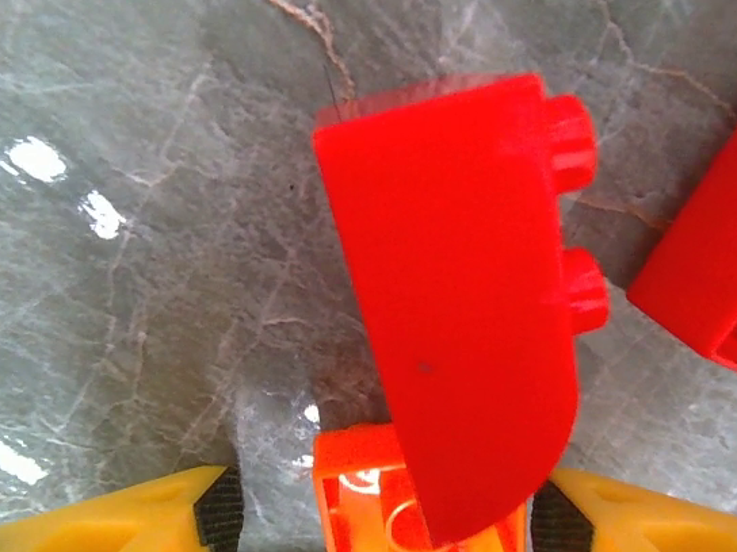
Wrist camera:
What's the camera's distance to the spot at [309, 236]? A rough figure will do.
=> around 0.08 meters
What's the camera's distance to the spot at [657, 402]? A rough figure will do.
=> around 0.09 meters
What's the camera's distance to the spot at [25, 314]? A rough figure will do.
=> around 0.08 meters
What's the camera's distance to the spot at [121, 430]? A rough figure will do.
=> around 0.09 meters
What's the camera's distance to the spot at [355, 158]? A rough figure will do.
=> around 0.04 meters
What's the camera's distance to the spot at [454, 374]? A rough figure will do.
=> around 0.05 meters
